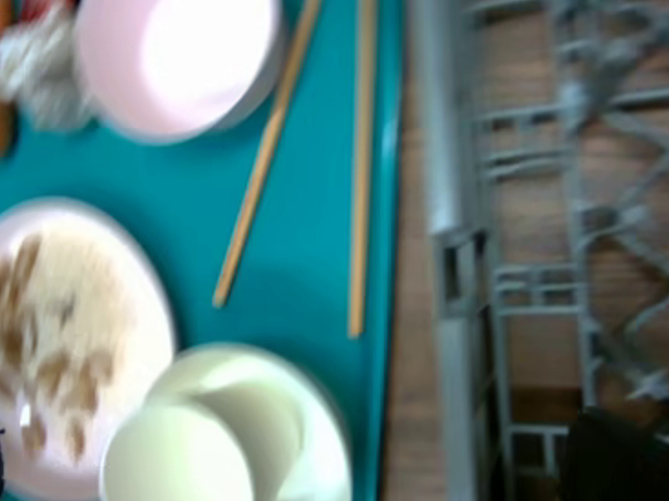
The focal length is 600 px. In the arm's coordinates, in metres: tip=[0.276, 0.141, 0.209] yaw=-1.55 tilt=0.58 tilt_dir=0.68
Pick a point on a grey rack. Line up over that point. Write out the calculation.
Grey rack: at (611, 30)
Spot straight below the gripper: (442, 302)
Offset right in the picture ≈ 0.073 m
Offset up in the picture ≈ 0.123 m
Picture right, in the arm's axes = (cos(yaw), sin(yaw)) = (cos(-1.55), sin(-1.55)) = (0.021, -1.000)
Picture up, in the arm's axes = (-sin(yaw), cos(yaw)) = (1.000, 0.021)
Move = offset right × picture right + offset up × picture up = 0.073 × (0.021, -1.000) + 0.123 × (1.000, 0.021) = (0.125, -0.070) m
New position = tip + move = (0.276, 0.141) + (0.125, -0.070) = (0.401, 0.071) m
Length of the move = √(0.125² + (-0.070)²) = 0.143 m
Lined up already (within 0.02 m)? 0.143 ≥ 0.02, so no
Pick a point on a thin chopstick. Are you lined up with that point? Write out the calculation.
Thin chopstick: at (311, 6)
Spot straight below the gripper: (442, 302)
Offset right in the picture ≈ -0.069 m
Offset up in the picture ≈ 0.154 m
Picture right, in the arm's axes = (cos(yaw), sin(yaw)) = (cos(-1.55), sin(-1.55)) = (0.021, -1.000)
Picture up, in the arm's axes = (-sin(yaw), cos(yaw)) = (1.000, 0.021)
Move = offset right × picture right + offset up × picture up = -0.069 × (0.021, -1.000) + 0.154 × (1.000, 0.021) = (0.153, 0.072) m
New position = tip + move = (0.276, 0.141) + (0.153, 0.072) = (0.429, 0.213) m
Length of the move = √(0.153² + 0.072²) = 0.169 m
Lined up (within 0.02 m)? 0.169 ≥ 0.02, so no
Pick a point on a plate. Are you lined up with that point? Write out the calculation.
Plate: at (52, 481)
Spot straight below the gripper: (442, 302)
Offset right in the picture ≈ -0.239 m
Offset up in the picture ≈ -0.127 m
Picture right, in the arm's axes = (cos(yaw), sin(yaw)) = (cos(-1.55), sin(-1.55)) = (0.021, -1.000)
Picture up, in the arm's axes = (-sin(yaw), cos(yaw)) = (1.000, 0.021)
Move = offset right × picture right + offset up × picture up = -0.239 × (0.021, -1.000) + (-0.127) × (1.000, 0.021) = (-0.132, 0.236) m
New position = tip + move = (0.276, 0.141) + (-0.132, 0.236) = (0.144, 0.377) m
Length of the move = √((-0.132)² + 0.236²) = 0.270 m
Lined up (within 0.02 m)? 0.270 ≥ 0.02, so no
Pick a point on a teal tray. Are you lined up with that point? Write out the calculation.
Teal tray: at (169, 189)
Spot straight below the gripper: (442, 302)
Offset right in the picture ≈ -0.161 m
Offset up in the picture ≈ 0.058 m
Picture right, in the arm's axes = (cos(yaw), sin(yaw)) = (cos(-1.55), sin(-1.55)) = (0.021, -1.000)
Picture up, in the arm's axes = (-sin(yaw), cos(yaw)) = (1.000, 0.021)
Move = offset right × picture right + offset up × picture up = -0.161 × (0.021, -1.000) + 0.058 × (1.000, 0.021) = (0.055, 0.162) m
New position = tip + move = (0.276, 0.141) + (0.055, 0.162) = (0.331, 0.303) m
Length of the move = √(0.055² + 0.162²) = 0.171 m
Lined up (within 0.02 m)? 0.171 ≥ 0.02, so no
